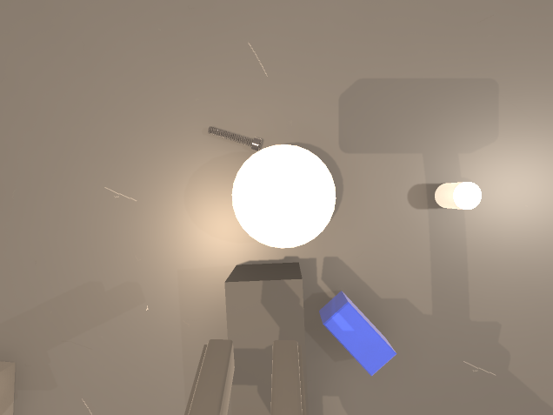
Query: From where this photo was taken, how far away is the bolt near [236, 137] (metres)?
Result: 0.238 m
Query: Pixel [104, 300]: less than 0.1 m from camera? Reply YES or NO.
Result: NO
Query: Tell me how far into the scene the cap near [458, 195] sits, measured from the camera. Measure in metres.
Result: 0.215 m
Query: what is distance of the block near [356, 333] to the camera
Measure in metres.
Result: 0.220 m
